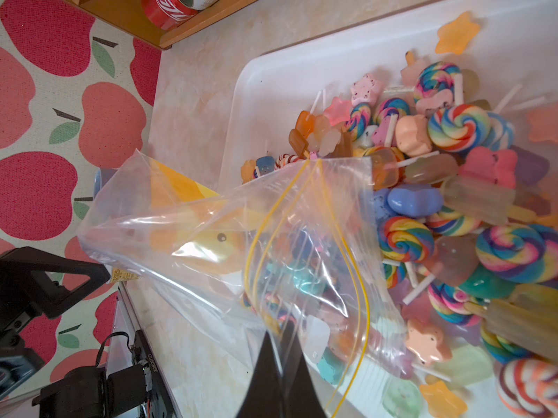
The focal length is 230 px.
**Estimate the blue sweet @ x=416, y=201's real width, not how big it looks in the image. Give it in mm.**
16 mm

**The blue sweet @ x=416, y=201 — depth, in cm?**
11.6 cm

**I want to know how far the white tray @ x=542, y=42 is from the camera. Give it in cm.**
11.7 cm

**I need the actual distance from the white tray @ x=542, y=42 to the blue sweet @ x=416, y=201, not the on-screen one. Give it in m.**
0.098 m

